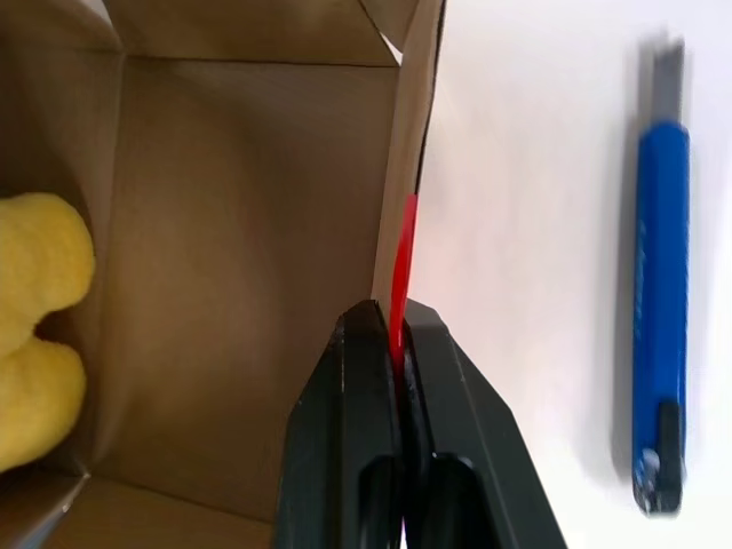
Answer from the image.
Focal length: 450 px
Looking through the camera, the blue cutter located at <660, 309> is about 0.136 m away.
